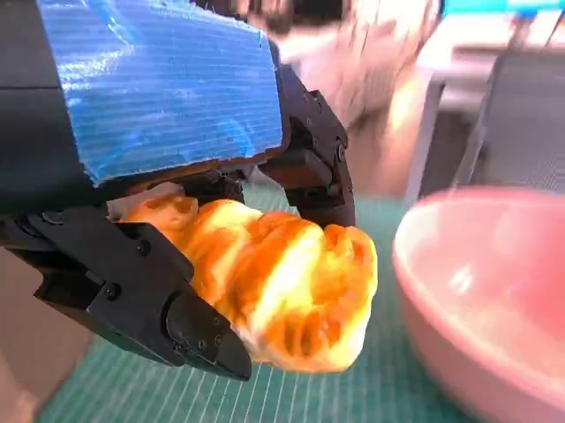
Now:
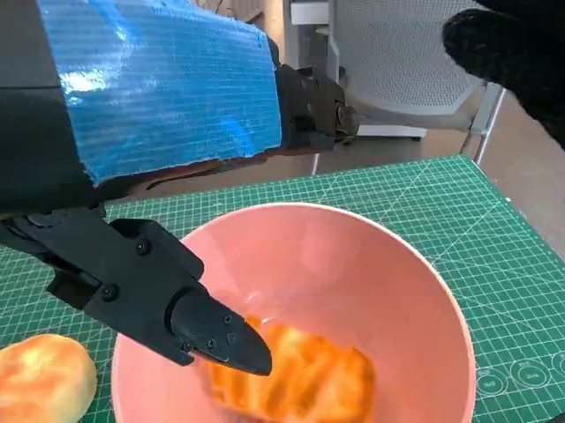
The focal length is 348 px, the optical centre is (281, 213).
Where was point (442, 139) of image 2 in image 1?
out of view
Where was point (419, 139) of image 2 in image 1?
hidden
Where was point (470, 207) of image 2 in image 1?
out of view
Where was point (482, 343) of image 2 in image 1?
out of view
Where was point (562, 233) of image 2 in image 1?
out of view
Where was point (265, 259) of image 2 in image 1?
[474, 236]
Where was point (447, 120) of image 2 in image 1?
out of view
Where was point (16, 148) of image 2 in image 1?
on the gripper
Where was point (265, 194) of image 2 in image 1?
hidden
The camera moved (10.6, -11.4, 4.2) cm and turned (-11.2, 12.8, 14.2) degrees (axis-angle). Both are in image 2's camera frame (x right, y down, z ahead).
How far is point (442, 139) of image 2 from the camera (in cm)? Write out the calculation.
Same point in image 1: out of view, so can't triangulate
Depth by eye ≈ 148.6 cm
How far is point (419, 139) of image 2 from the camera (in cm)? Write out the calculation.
Same point in image 1: hidden, so can't triangulate
Depth by eye ≈ 149.3 cm
